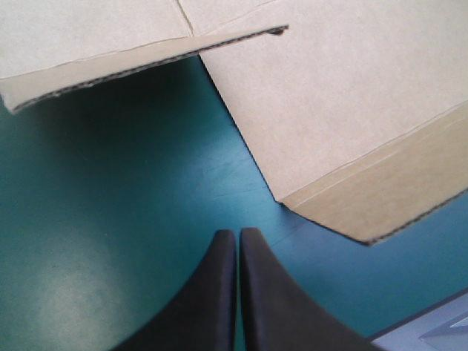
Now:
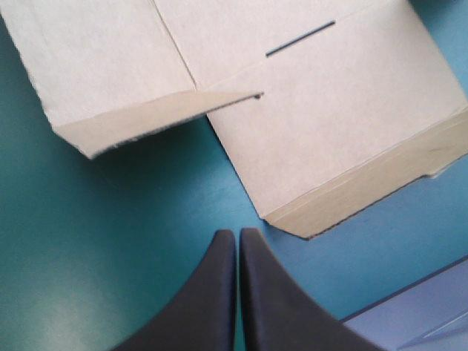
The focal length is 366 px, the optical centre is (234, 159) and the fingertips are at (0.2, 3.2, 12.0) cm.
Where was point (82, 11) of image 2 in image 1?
out of view
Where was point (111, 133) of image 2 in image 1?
[61, 79]
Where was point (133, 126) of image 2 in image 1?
[96, 70]
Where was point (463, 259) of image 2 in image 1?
out of view
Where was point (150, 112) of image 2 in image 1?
[125, 57]
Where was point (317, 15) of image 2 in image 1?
out of view
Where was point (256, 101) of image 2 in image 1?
[274, 40]
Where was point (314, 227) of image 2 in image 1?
[370, 222]
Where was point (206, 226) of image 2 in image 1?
[207, 210]
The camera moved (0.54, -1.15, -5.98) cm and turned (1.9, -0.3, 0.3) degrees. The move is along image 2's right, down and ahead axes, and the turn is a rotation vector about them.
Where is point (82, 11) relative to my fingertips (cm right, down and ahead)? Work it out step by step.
In image 1: out of view, so can't triangulate
Estimated depth ≈ 27.2 cm
Right of the camera = (x - centre x) · depth / focal length = (82 - 234) · 27.2 / 366 = -11.3 cm
Down from the camera = (y - centre y) · depth / focal length = (11 - 159) · 27.2 / 366 = -11.0 cm
Offset = (right, down, depth) - fingertips = (-11.3, -11.0, 27.2) - (0.2, 3.2, 12.0) = (-11.5, -14.2, 15.2) cm
Between the fingers? no
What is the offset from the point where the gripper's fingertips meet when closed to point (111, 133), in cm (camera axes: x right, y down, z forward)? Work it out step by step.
In image 1: (61, 79)
Lens distortion: small
Corrected for the turn = (61, 79) rotated by (-1.9, 0.3, -0.3) degrees = (64, 93)
Shift in x = 64 - 111 = -47 px
Pixels from centre = 64 - 234 = -170 px
Depth = (focal length · move right - pixels from centre · move ahead) / shift = (366 · 0.54 - (-170) · (-5.98)) / (-47) = (197.64 - 1016.6) / (-47) = -818.96 / (-47) = 17.4 cm
Right of the camera = (x - centre x) · depth / focal length = (111 - 234) · 17.4 / 366 = -5.8 cm
Down from the camera = (y - centre y) · depth / focal length = (133 - 159) · 17.4 / 366 = -1.2 cm
Offset = (right, down, depth) - fingertips = (-5.8, -1.2, 17.4) - (0.2, 3.2, 12.0) = (-6.0, -4.4, 5.4) cm
Between the fingers? no
